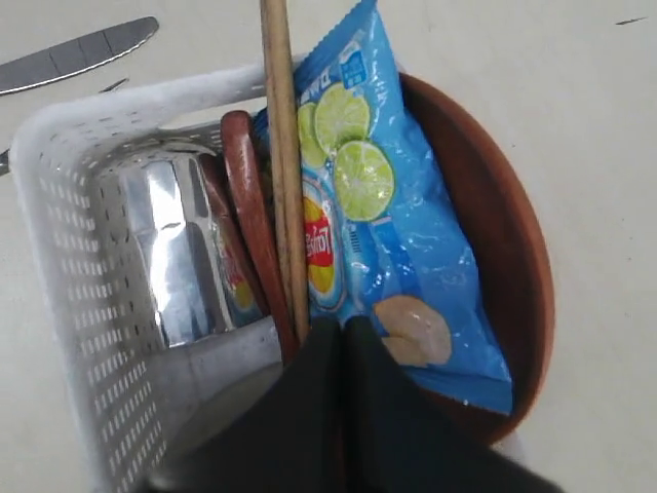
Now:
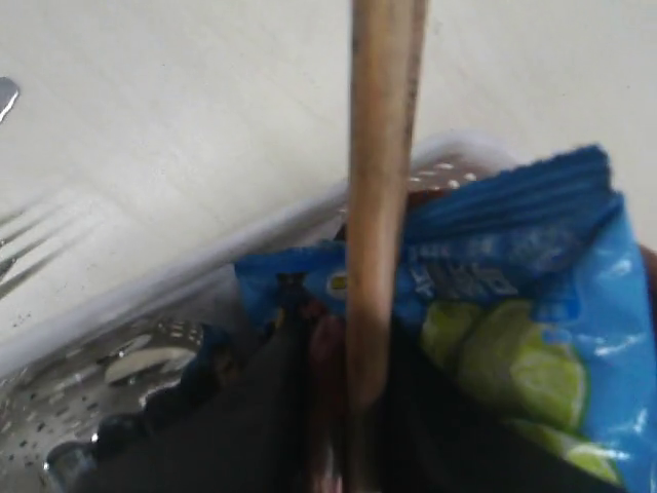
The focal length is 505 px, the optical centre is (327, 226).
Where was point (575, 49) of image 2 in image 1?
[536, 49]
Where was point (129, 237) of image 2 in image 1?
[195, 117]
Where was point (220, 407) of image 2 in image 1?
on the gripper
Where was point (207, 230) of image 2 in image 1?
hidden
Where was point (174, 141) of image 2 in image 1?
[233, 63]
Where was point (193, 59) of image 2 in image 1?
[255, 14]
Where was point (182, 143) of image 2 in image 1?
[238, 65]
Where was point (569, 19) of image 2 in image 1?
[534, 27]
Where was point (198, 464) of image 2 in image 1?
on the gripper
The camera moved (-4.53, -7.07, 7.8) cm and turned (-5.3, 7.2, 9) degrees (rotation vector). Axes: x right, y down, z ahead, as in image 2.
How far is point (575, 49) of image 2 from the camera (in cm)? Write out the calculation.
Same point in image 1: (536, 49)
Lens distortion: small
With the camera's turn undone = (536, 49) rotated by (5.3, -7.2, -9) degrees = (439, -23)
Disparity in x = 439 - 575 = -136 px
Pixels from centre = 439 - 327 = 112 px
Depth = (focal length * move right - pixels from centre * move ahead) / disparity = (505 * (-4.53) - 112 * 7.8) / (-136) = (-2287.65 - 873.6) / (-136) = -3161.25 / (-136) = 23.2 cm
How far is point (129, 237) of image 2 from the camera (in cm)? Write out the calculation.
Same point in image 1: (195, 117)
Lens distortion: small
With the camera's turn undone = (195, 117) rotated by (5.3, -7.2, -9) degrees = (100, 90)
Disparity in y = 90 - 237 = -147 px
Pixels from centre = 90 - 226 = -136 px
Depth = (focal length * move down - pixels from centre * move ahead) / disparity = (505 * (-7.07) - (-136) * 7.8) / (-147) = (-3570.35 - (-1060.8)) / (-147) = -2509.55 / (-147) = 17.1 cm
